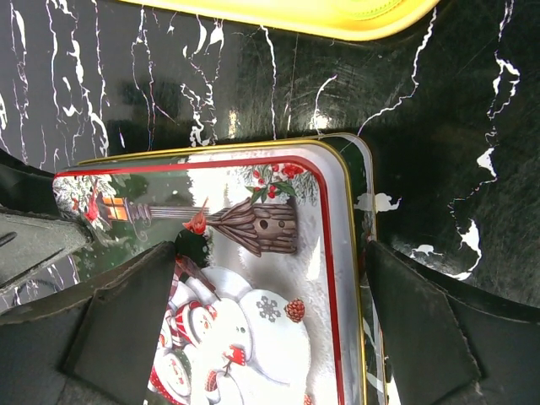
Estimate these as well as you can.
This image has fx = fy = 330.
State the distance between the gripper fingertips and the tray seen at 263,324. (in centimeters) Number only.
3.2
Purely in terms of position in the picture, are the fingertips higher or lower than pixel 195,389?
higher
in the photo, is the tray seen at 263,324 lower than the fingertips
yes
